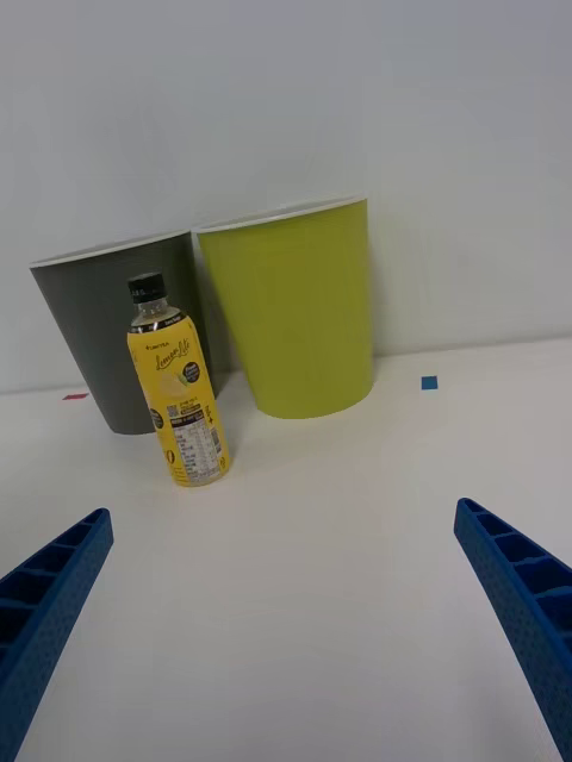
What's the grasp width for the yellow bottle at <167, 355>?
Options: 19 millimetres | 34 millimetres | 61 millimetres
61 millimetres
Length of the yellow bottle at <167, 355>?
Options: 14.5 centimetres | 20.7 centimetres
20.7 centimetres
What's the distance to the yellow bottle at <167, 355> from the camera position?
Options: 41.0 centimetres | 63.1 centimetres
41.0 centimetres
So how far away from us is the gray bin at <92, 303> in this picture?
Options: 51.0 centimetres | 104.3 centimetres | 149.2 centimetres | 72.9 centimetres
51.0 centimetres
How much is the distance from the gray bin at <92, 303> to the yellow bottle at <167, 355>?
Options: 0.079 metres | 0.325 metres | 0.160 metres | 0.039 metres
0.160 metres
